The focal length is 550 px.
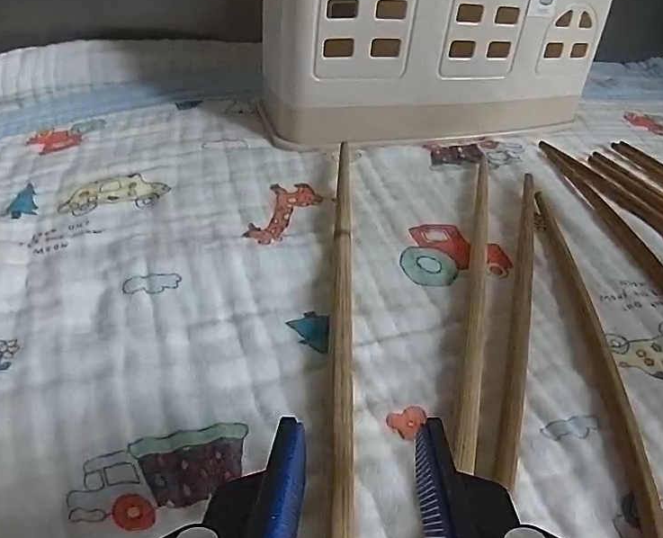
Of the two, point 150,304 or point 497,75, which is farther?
point 497,75

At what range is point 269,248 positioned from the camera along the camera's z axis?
208 millimetres

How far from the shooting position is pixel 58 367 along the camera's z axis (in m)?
0.161

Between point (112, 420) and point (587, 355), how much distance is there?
0.516 ft

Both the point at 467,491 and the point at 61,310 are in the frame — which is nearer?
the point at 467,491

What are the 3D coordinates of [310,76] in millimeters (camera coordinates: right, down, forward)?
(-10, -88, 244)

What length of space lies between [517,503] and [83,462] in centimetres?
12.2

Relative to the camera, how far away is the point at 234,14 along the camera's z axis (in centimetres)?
33.4

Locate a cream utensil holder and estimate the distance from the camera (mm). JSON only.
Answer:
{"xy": [428, 11], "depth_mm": 231}

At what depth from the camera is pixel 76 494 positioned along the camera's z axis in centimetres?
13.1

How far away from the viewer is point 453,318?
0.619ft

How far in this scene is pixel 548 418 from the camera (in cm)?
15.9

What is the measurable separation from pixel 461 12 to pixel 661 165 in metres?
0.154

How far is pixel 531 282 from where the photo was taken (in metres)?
0.200

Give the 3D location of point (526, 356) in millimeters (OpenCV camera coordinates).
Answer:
(64, 29, 173)

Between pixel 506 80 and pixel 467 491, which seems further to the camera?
pixel 506 80

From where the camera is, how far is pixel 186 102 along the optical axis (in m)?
0.298

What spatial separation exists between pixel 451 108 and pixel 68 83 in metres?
0.221
